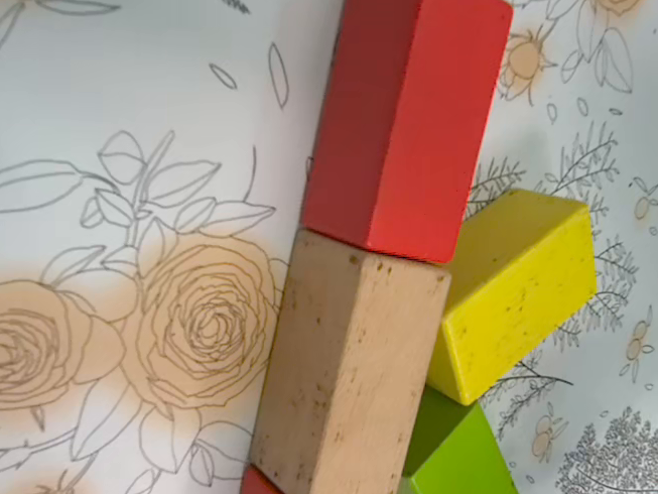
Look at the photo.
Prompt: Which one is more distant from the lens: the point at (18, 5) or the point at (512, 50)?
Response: point at (512, 50)

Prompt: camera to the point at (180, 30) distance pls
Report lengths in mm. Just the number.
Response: 149

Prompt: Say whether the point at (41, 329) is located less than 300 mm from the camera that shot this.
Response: yes

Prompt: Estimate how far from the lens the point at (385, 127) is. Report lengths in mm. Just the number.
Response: 151

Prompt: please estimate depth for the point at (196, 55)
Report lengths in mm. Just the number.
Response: 152

